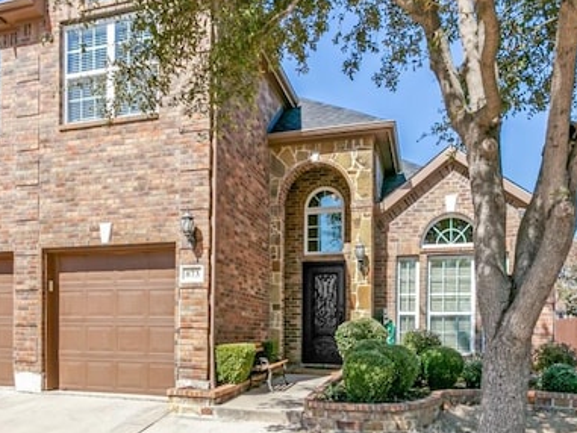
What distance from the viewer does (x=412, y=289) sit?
12.9 m

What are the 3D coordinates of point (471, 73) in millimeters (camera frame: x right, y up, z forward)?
(1493, 1172, 4848)

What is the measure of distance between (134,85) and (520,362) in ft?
15.6

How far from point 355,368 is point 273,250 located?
5.50 metres

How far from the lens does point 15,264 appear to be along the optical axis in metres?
9.54

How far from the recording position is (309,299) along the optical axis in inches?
511

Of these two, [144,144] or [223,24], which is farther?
[144,144]

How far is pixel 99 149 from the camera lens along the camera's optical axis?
370 inches

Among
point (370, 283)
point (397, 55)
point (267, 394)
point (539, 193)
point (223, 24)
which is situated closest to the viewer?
point (539, 193)

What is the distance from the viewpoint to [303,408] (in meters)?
7.47

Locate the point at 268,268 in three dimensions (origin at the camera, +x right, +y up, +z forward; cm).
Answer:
(-45, -116, 1237)

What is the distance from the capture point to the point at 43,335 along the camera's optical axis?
30.5 feet

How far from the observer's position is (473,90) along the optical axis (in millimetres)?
4786

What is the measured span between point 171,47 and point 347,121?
719cm

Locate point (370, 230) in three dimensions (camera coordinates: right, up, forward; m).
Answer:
(1.74, -0.32, 12.36)

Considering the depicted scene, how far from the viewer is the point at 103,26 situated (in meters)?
9.57

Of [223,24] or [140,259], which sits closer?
[223,24]

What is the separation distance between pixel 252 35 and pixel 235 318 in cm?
551

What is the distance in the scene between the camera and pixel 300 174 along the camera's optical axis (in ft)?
43.0

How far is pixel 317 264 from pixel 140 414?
6.08 m

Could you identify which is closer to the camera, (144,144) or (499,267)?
(499,267)

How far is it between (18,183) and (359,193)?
690 cm

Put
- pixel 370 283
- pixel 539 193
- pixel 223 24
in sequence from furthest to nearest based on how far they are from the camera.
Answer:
pixel 370 283 > pixel 223 24 > pixel 539 193
